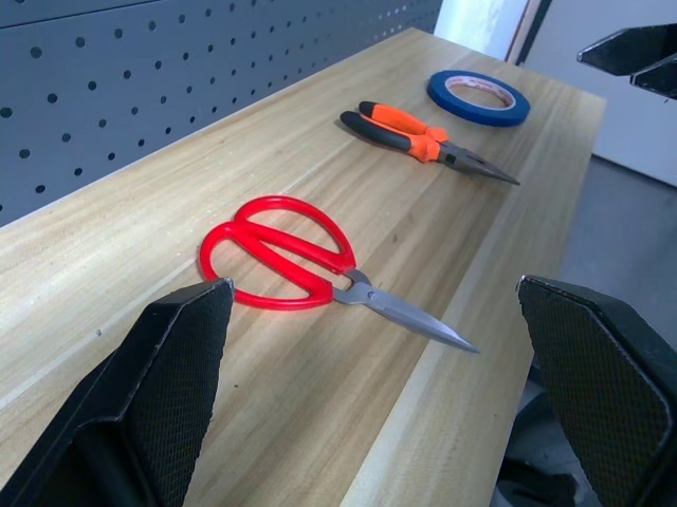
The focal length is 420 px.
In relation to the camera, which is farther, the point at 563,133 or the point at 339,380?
the point at 563,133

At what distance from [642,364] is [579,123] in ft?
1.760

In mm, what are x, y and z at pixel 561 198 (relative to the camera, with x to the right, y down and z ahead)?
(200, -50, 365)

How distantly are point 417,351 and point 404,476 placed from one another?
0.066m

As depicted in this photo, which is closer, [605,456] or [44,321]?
[605,456]

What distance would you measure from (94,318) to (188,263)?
58 mm

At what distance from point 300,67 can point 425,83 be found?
0.515 ft

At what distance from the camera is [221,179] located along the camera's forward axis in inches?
12.22

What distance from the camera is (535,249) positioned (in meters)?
0.306

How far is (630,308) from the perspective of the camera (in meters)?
0.070

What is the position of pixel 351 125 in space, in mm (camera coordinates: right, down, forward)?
(14, -113, 363)

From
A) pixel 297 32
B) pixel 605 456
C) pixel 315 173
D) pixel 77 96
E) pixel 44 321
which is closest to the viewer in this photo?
pixel 605 456

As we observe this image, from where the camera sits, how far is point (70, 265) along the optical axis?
234 millimetres

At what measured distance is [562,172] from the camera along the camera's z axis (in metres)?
0.401

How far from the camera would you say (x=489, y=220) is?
322mm

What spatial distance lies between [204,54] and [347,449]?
11.52 inches

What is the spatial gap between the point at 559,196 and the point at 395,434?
27.7 cm

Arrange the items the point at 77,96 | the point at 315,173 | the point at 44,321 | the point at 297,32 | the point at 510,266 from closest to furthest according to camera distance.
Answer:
the point at 44,321 → the point at 77,96 → the point at 510,266 → the point at 315,173 → the point at 297,32

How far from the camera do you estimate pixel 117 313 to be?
21.7 centimetres

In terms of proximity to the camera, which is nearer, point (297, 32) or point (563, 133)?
point (297, 32)

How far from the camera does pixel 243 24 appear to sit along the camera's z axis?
33.3 cm

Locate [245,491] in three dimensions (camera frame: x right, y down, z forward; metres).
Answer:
(-0.036, 0.097, 0.168)

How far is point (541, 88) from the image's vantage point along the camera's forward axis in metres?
0.558
